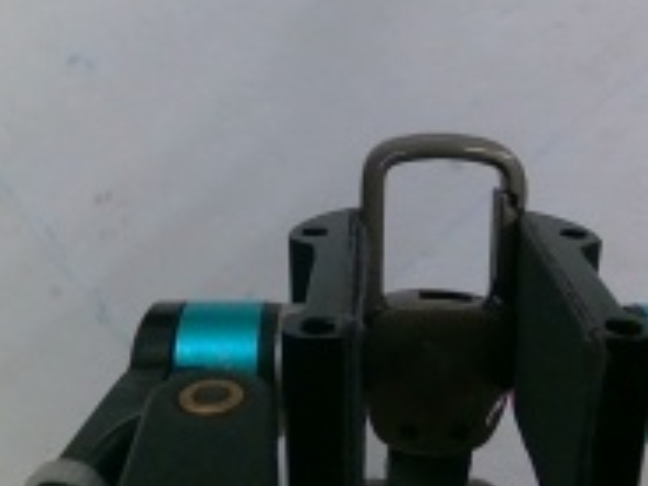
Q: What is the true 3D distance from the handle @ (427, 382) to pixel (431, 125) (centimetres)? Leave out the unit.
A: 10.6
Q: What is the true 3D distance from pixel (554, 114) to pixel (93, 139) (centimetres)? Leave out the unit.
A: 11.5
Q: What is the true 3D distance from pixel (117, 241) to pixel (135, 19) (centimetres)? Leave out the unit.
A: 5.6
Q: What is the true 3D distance from pixel (491, 33) to pixel (614, 353) (centimetres)? Leave out the unit.
A: 13.1
